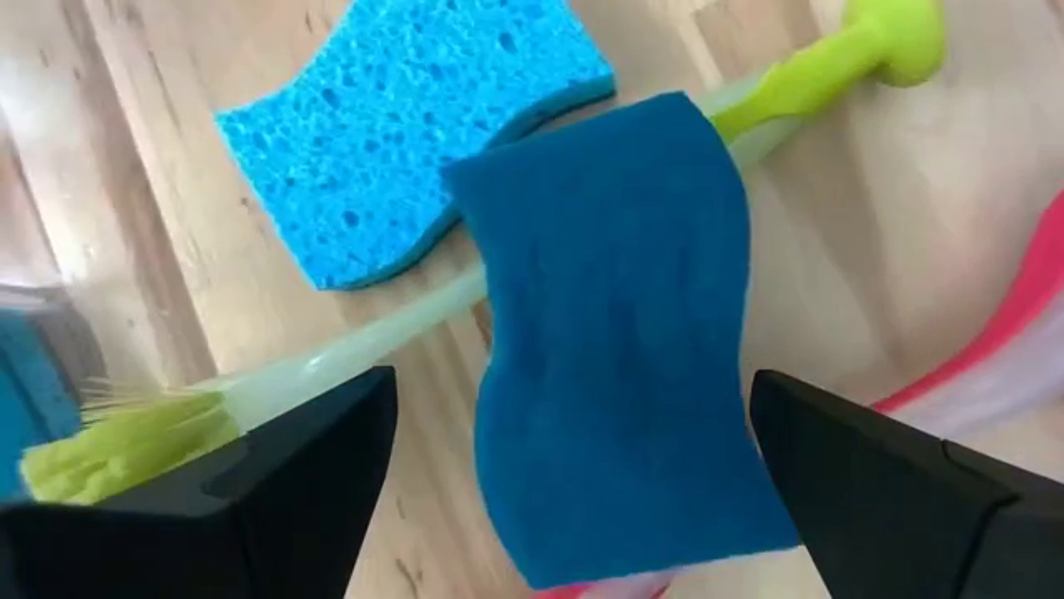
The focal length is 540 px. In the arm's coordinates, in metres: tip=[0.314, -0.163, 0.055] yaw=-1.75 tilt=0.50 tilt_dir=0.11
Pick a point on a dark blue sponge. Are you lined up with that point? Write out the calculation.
Dark blue sponge: pixel (624, 335)
Going straight down, the gripper lands at: (589, 396)
Error right in the image ≈ 0.009 m
Error up in the image ≈ 0.014 m
Image right, in the arm's axes = (cos(yaw), sin(yaw)) = (cos(-1.75), sin(-1.75)) = (-0.178, -0.984)
Image up, in the arm's axes = (-sin(yaw), cos(yaw)) = (0.984, -0.178)
Move = error right × image right + error up × image up = 0.009 × (-0.178, -0.984) + 0.014 × (0.984, -0.178) = (0.012, -0.011) m
Target = tip + move = (0.314, -0.163) + (0.012, -0.011) = (0.326, -0.174) m
Length of the move = √(0.012² + (-0.011)²) = 0.016 m
Lined up (within 0.02 m)? 0.016 < 0.02, so yes
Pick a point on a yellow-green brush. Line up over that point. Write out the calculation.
Yellow-green brush: pixel (384, 340)
Going straight down, the gripper lands at: (589, 396)
Error right in the image ≈ -0.060 m
Error up in the image ≈ 0.016 m
Image right, in the arm's axes = (cos(yaw), sin(yaw)) = (cos(-1.75), sin(-1.75)) = (-0.178, -0.984)
Image up, in the arm's axes = (-sin(yaw), cos(yaw)) = (0.984, -0.178)
Move = error right × image right + error up × image up = -0.060 × (-0.178, -0.984) + 0.016 × (0.984, -0.178) = (0.026, 0.056) m
Target = tip + move = (0.314, -0.163) + (0.026, 0.056) = (0.340, -0.107) m
Length of the move = √(0.026² + 0.056²) = 0.062 m
Lined up before the move (within 0.02 m)? 0.062 ≥ 0.02, so no
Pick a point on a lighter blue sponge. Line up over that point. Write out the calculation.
Lighter blue sponge: pixel (418, 117)
Going straight down, the gripper lands at: (589, 396)
Error right in the image ≈ -0.046 m
Error up in the image ≈ 0.076 m
Image right, in the arm's axes = (cos(yaw), sin(yaw)) = (cos(-1.75), sin(-1.75)) = (-0.178, -0.984)
Image up, in the arm's axes = (-sin(yaw), cos(yaw)) = (0.984, -0.178)
Move = error right × image right + error up × image up = -0.046 × (-0.178, -0.984) + 0.076 × (0.984, -0.178) = (0.083, 0.032) m
Target = tip + move = (0.314, -0.163) + (0.083, 0.032) = (0.397, -0.131) m
Length of the move = √(0.083² + 0.032²) = 0.089 m
Lined up before the move (within 0.02 m)? 0.089 ≥ 0.02, so no
